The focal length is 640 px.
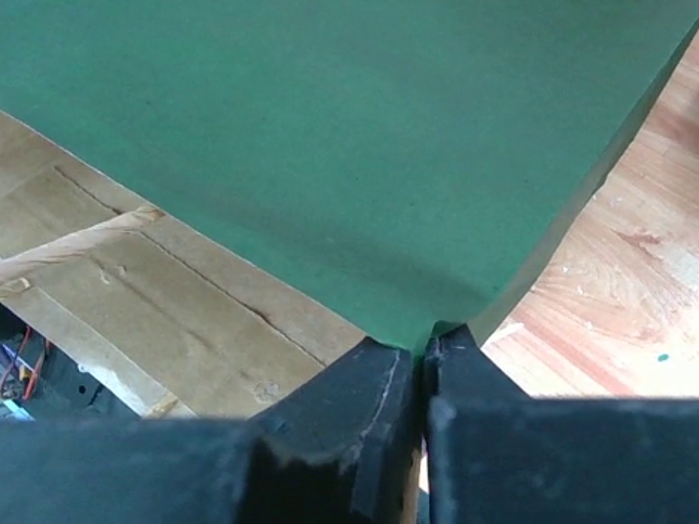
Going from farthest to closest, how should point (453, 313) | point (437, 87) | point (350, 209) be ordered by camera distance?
1. point (437, 87)
2. point (350, 209)
3. point (453, 313)

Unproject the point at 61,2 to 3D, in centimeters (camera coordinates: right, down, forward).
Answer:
(-7.9, -7.3, 18.9)

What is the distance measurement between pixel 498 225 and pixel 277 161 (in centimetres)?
5.6

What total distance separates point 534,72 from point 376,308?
0.096 metres

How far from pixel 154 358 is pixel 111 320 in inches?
0.88

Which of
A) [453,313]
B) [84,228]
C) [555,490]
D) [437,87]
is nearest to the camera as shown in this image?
[555,490]

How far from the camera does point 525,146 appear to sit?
0.161 metres

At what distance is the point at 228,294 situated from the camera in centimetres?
24.3

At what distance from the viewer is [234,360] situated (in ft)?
0.774

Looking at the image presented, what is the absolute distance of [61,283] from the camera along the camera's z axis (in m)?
0.254

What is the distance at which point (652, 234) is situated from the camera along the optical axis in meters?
0.336

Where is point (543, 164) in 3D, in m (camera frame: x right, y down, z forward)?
(0.050, -0.025, 0.158)

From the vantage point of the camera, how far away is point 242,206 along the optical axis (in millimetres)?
152

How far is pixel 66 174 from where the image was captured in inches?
10.98

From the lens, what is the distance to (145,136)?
0.536ft

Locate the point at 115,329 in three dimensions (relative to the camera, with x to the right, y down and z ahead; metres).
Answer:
(-0.082, 0.024, 0.245)

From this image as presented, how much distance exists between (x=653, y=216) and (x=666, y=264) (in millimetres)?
28

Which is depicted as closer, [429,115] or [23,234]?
[429,115]

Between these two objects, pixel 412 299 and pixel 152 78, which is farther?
pixel 152 78

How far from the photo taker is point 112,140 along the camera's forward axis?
0.535 ft

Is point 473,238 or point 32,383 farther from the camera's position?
point 32,383

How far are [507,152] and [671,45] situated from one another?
0.080 m

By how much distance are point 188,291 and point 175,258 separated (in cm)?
1.5
